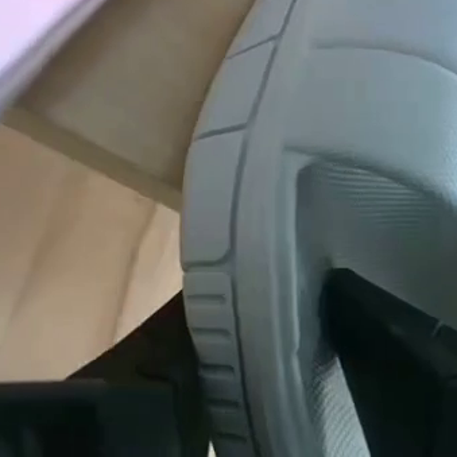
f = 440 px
To line up with the grey slide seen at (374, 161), the gripper must shift right.
The grey slide appears at a camera distance of eighty-four millimetres.
In the gripper frame, the vertical correction needed to align with the grey slide is thirty-five millimetres up.
